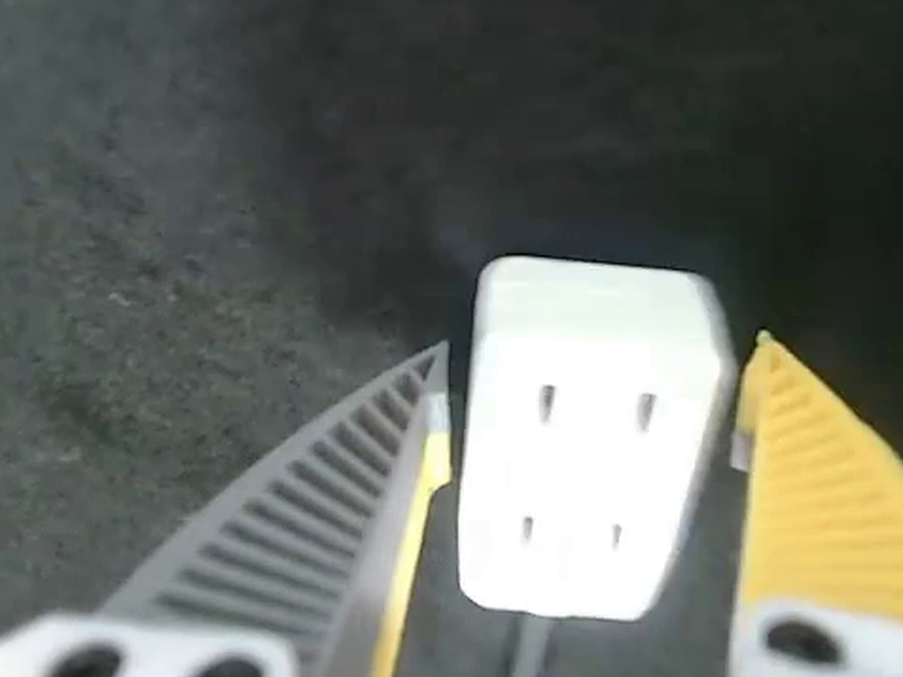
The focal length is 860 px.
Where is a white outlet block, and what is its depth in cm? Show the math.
Location: (601, 375)
Endpoints: (469, 431), (709, 451)
Span in pixels = sqrt((709 - 469)**2 + (451 - 431)**2) = 241 px
Actual span ~ 3.0 cm
Distance from the camera = focal length * actual span / span in pixels = 860 * 3.0 / 241 = 10.7 cm
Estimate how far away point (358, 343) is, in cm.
12.9
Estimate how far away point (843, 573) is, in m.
0.08
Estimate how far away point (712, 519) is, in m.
0.14
